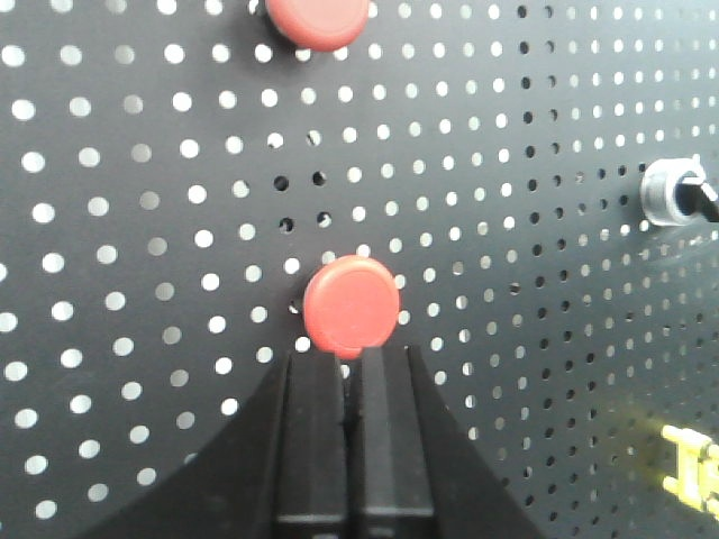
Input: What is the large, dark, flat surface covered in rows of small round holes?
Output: A pegboard
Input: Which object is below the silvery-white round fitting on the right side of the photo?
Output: The yellow object
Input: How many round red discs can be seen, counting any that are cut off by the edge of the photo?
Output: Two
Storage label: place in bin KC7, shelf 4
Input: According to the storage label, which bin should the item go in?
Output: The item should go in bin KC7.
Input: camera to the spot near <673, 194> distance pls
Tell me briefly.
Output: Roughly 29.1 centimeters from the viewpoint.
